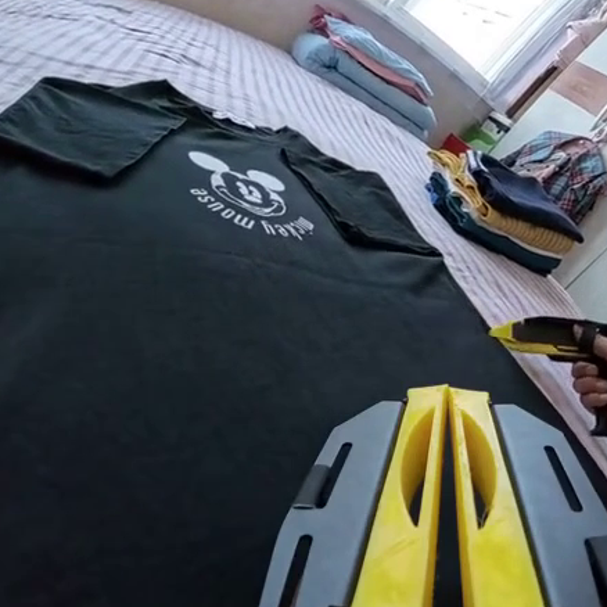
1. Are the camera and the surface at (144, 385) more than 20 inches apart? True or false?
False
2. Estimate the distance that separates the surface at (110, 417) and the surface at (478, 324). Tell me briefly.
About 14.6 inches, straight-line.
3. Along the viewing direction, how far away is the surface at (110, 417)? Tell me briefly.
Depth: 6.5 inches.
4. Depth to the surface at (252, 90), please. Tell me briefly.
Approximately 28.0 inches.
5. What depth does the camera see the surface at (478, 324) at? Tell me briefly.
Roughly 15.9 inches.
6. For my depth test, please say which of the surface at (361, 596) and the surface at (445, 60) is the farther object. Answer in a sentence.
The surface at (445, 60), it's more distant.
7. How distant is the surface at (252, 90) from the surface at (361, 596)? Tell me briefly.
Close to 31.7 inches.
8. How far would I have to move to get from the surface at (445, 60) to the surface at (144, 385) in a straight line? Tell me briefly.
About 82.1 inches.
